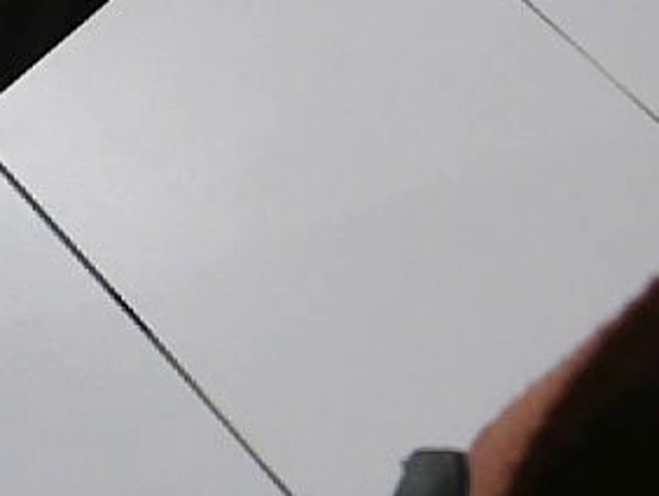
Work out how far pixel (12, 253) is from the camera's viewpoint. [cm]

Estimated at 90.8 centimetres.

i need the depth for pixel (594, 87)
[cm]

Pixel (594, 87) sits about 85.3 centimetres away.

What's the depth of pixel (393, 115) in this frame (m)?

Pixel (393, 115) sits about 0.879 metres away.

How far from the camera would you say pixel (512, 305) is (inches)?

Around 32.2 inches.

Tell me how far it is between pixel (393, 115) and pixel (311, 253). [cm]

About 12.4 centimetres apart.

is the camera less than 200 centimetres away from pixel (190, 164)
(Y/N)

Y

